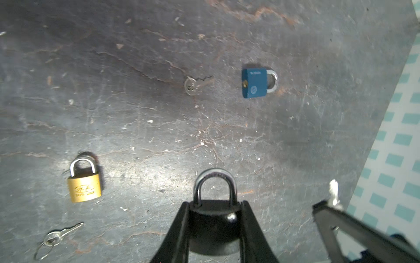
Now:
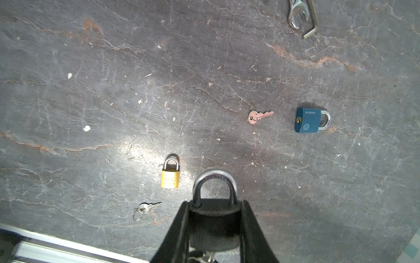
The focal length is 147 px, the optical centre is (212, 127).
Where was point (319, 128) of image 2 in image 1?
[267, 90]
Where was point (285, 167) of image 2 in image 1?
[240, 140]
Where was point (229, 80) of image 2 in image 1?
[147, 38]
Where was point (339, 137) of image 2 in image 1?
[289, 98]
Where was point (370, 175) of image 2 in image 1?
[321, 132]
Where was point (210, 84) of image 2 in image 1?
[119, 46]
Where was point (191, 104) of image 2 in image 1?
[96, 77]
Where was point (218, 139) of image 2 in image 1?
[150, 121]
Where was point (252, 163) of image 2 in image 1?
[201, 143]
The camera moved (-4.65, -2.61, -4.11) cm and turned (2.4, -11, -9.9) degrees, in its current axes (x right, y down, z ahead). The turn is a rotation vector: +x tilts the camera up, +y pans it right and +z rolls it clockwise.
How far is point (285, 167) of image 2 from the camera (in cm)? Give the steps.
Same point in image 1: (240, 140)
Lens distortion: small
With the camera's turn undone = (240, 140) rotated by (-2.4, 11, 9.9) degrees = (267, 155)
Parallax in x = 267 - 285 = -18 px
Pixels from centre = 267 - 212 = 55 px
Depth = (focal length × move right - pixels from centre × move ahead) / parallax = (147 × (-4.65) - 55 × (-4.11)) / (-18) = (-683.55 - (-226.05)) / (-18) = -457.5 / (-18) = 25.4 cm
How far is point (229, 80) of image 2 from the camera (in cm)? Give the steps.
Same point in image 1: (147, 38)
Lens distortion: small, but non-square pixels can throw off triangulation
Depth by eye ≈ 20.9 cm
